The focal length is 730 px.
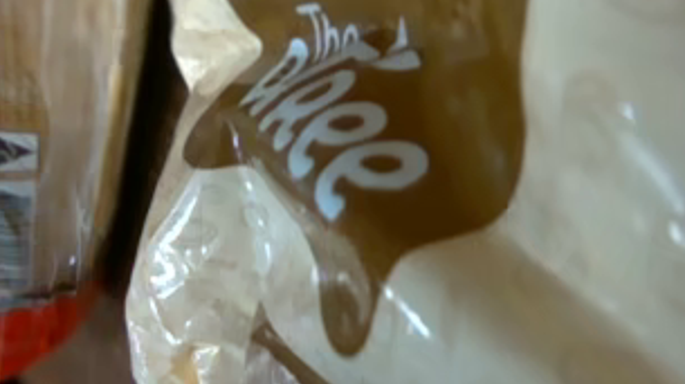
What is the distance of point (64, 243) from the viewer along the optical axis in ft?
0.565

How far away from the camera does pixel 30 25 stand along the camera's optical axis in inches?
4.85

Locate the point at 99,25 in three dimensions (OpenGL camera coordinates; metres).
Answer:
(-0.042, 0.029, -0.127)

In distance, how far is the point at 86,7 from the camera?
0.123 metres

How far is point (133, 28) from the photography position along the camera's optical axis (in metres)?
0.130

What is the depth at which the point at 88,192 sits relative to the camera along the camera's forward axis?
0.531ft

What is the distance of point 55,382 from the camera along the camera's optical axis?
0.341m

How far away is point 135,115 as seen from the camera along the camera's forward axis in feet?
0.558

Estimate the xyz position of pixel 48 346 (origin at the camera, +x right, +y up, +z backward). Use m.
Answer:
(-0.081, -0.043, -0.204)

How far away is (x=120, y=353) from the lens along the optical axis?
0.793 ft

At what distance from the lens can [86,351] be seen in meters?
0.277
